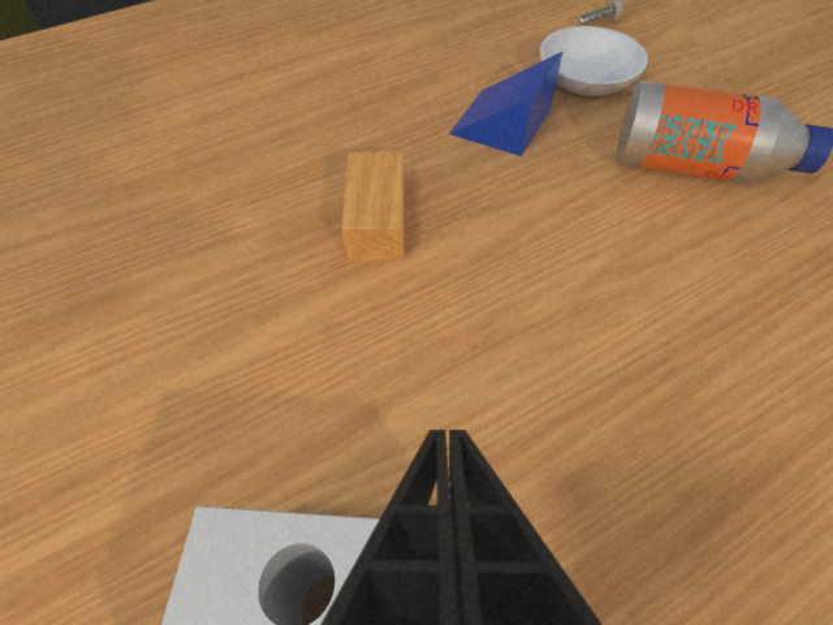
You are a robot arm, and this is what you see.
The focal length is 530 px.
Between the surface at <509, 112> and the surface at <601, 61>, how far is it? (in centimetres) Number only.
14.8
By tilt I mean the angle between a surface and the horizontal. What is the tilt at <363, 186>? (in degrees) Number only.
0
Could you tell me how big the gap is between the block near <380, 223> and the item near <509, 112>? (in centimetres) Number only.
6.6
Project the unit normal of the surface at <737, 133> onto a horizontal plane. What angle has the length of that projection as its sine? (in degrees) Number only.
50
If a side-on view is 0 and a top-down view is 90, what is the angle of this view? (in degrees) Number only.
55
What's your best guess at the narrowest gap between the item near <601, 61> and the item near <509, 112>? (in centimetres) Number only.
1.2
